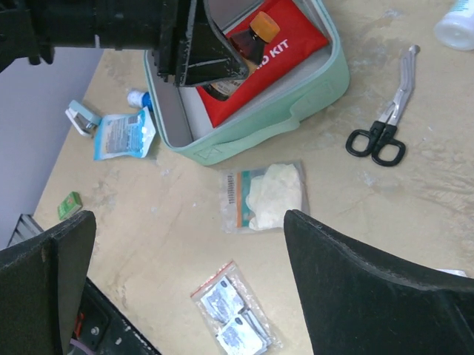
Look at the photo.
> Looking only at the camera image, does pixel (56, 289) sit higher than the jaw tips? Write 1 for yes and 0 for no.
0.
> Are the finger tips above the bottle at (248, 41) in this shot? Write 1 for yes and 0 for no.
0.
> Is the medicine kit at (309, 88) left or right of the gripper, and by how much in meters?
Compared with the fingertips, the medicine kit at (309, 88) sits off to the side by 0.136 metres right.
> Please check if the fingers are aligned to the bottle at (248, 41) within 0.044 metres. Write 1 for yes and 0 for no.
0
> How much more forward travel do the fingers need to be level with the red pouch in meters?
The approach-axis offset between the TCP and the red pouch is 0.335 metres.
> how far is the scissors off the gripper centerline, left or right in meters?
Measured sideways from the fingers, the position of the scissors is 0.226 metres right.
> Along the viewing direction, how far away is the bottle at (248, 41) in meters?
The camera sees the bottle at (248, 41) at a depth of 0.338 metres.
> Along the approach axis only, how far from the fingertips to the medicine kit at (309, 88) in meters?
Along the gripper's pointing direction, the medicine kit at (309, 88) lies ahead of the fingertips by 0.231 metres.
